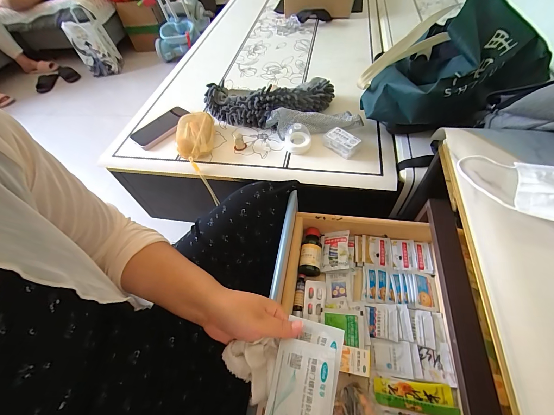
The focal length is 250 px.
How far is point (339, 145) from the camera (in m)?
0.544
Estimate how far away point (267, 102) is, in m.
0.597
